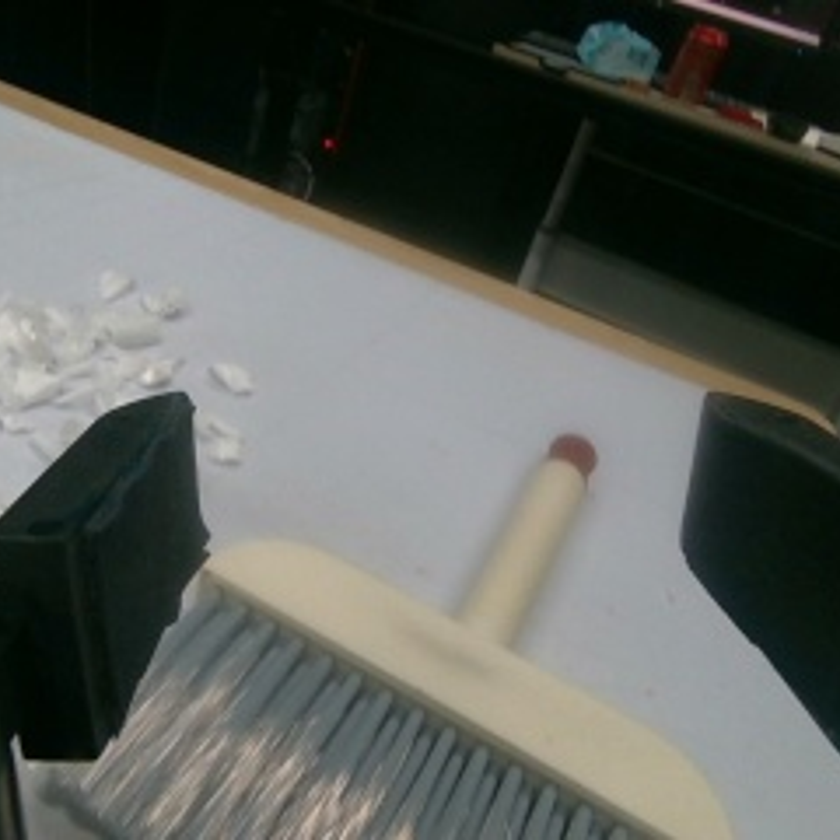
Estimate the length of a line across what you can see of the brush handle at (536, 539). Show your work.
True size ≈ 2.2 cm
Endpoints: (508, 525), (558, 551)
Size in pixels = √((558 - 508)² + (551 - 525)²) = 56 px
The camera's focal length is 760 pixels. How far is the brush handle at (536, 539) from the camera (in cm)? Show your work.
Depth = focal length · true size / size in pixels = 760 · 2.2 / 56 = 29.9 cm
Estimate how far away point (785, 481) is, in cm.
7.9
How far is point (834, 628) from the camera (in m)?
0.073
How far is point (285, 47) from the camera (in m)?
1.764
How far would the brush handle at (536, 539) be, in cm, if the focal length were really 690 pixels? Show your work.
Depth = focal length · true size / size in pixels = 690 · 2.2 / 56 = 27.1 cm
